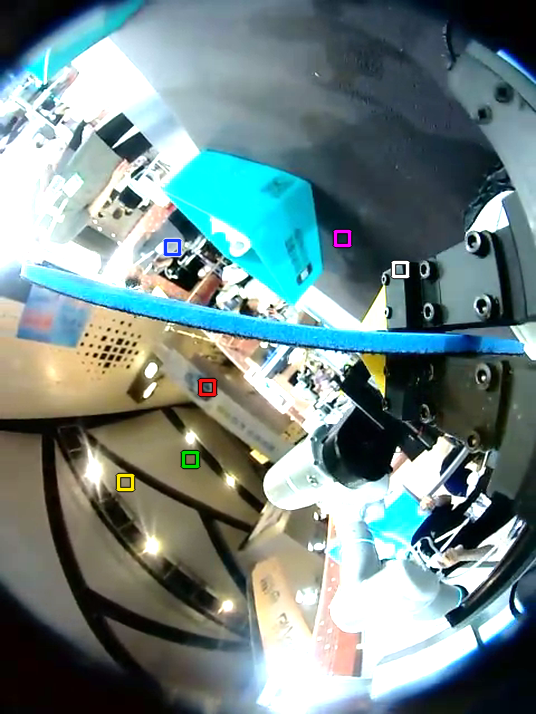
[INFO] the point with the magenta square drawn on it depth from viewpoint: 0.4 m.
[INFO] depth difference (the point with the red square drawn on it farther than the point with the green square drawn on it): 1.0 m.
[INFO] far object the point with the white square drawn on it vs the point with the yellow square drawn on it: The point with the yellow square drawn on it.
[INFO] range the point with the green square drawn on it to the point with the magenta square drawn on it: 6.7 m.
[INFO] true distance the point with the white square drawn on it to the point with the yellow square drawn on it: 5.8 m.
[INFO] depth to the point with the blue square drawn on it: 2.4 m.
